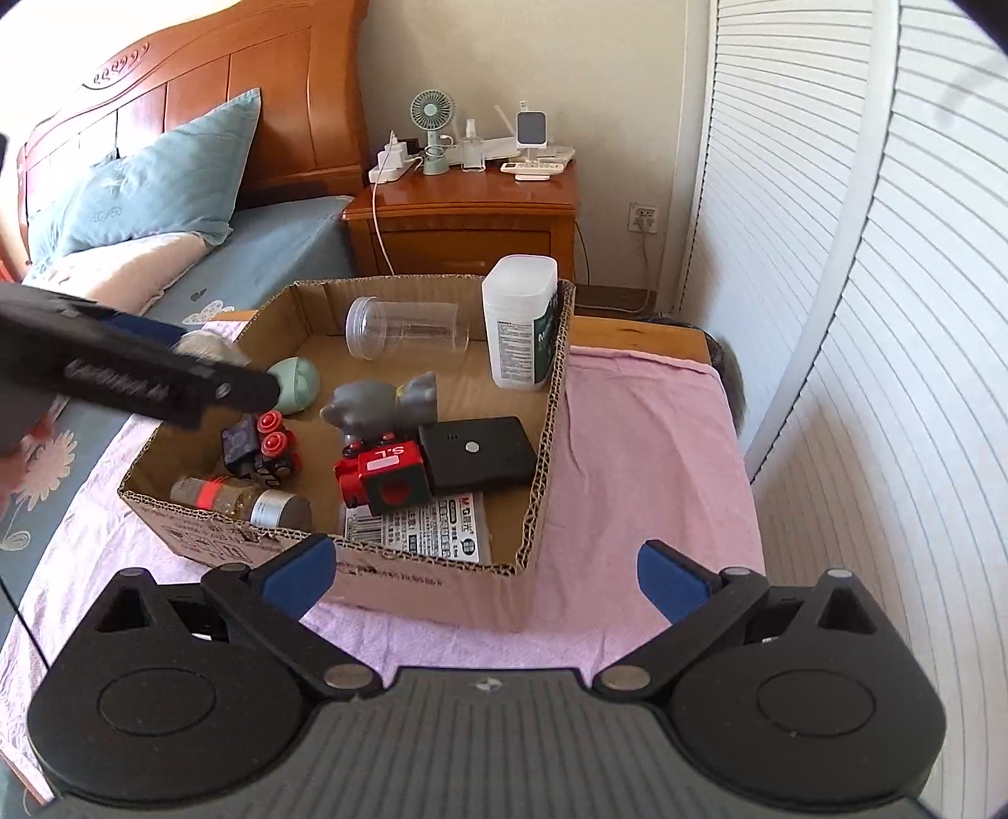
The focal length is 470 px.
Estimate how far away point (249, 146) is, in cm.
88.8
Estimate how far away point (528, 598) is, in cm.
20.6
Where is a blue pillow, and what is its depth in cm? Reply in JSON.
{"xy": [183, 180], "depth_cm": 78.9}
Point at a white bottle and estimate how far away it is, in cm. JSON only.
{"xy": [520, 288], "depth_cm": 29.8}
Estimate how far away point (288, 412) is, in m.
0.341
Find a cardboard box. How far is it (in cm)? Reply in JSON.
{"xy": [302, 319], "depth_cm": 41.2}
